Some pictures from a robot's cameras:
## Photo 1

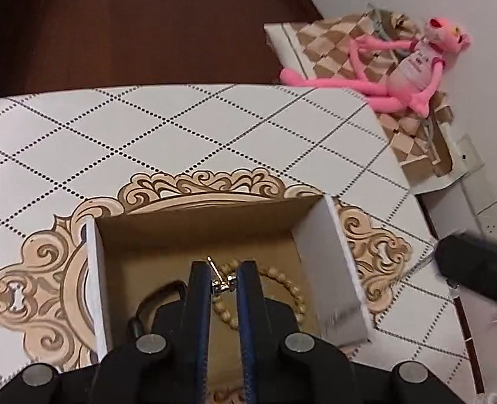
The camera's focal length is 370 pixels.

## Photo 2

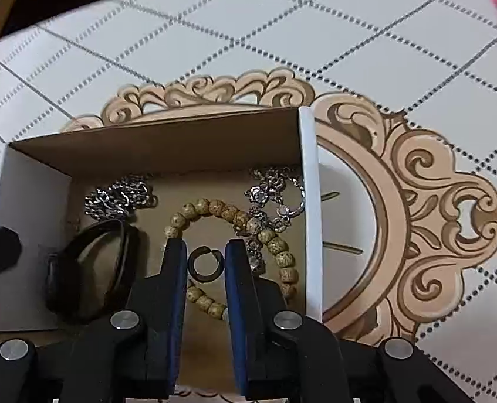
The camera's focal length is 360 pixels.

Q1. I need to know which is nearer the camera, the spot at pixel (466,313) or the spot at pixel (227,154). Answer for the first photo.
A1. the spot at pixel (227,154)

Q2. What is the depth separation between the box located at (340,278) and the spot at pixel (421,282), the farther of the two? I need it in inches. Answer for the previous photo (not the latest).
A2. 3 in

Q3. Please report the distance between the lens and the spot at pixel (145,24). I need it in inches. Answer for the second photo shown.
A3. 10 in

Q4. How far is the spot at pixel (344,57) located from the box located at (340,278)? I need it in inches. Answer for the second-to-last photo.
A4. 28 in

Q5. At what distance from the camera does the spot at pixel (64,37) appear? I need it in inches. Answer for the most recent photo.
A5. 11 in

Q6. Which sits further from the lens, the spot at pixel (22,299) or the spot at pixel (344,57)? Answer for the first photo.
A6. the spot at pixel (344,57)

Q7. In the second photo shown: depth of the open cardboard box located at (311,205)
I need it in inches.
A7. 5 in

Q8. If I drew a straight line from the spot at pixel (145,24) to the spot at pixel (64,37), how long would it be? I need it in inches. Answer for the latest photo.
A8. 4 in

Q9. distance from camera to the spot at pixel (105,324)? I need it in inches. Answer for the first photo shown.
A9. 8 in

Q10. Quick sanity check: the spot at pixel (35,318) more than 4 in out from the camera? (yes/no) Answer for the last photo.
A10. yes

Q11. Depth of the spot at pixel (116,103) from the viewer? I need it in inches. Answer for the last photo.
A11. 10 in

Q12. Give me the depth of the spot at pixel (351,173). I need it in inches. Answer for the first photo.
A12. 15 in

